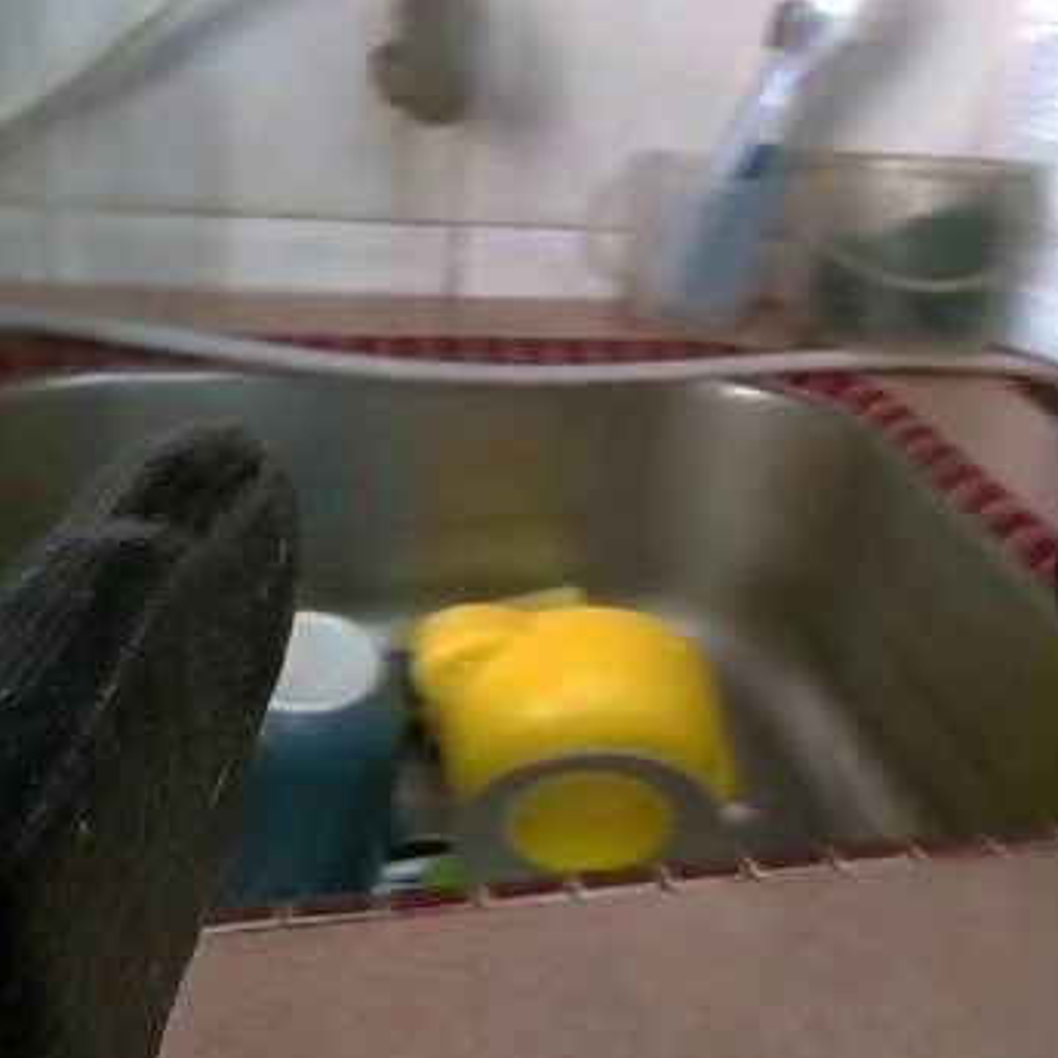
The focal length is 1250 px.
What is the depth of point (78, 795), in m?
0.062
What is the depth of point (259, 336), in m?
0.543
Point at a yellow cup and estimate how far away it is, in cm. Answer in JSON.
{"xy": [576, 721], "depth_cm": 43.3}
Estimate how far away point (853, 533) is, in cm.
54.2
